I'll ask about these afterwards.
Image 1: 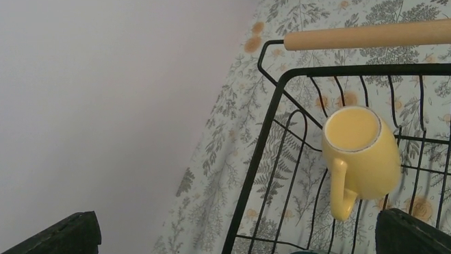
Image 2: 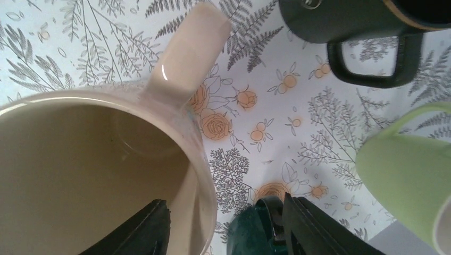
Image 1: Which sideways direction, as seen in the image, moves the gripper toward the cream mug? Right.
